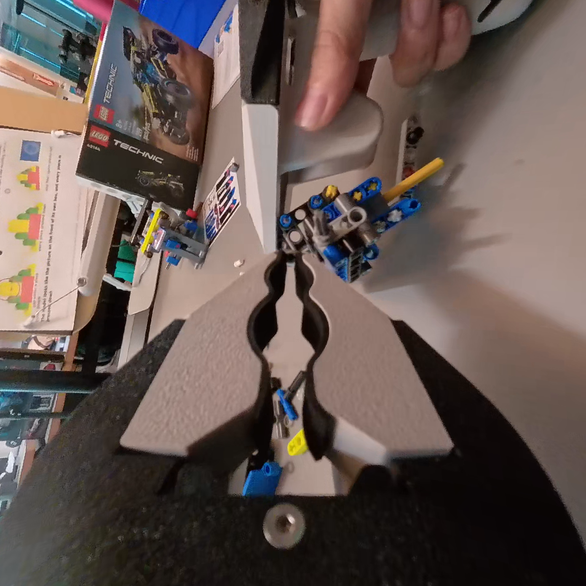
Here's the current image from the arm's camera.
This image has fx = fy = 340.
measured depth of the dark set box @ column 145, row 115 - 43.1 centimeters.
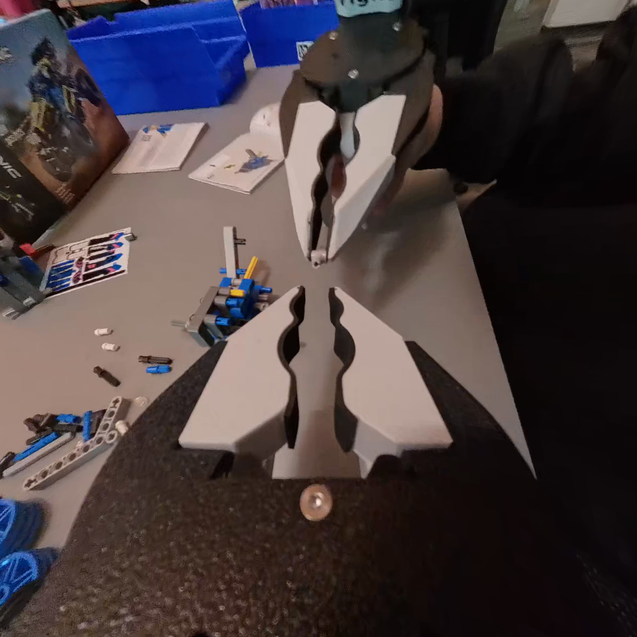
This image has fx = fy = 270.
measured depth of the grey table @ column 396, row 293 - 21.8 centimeters.
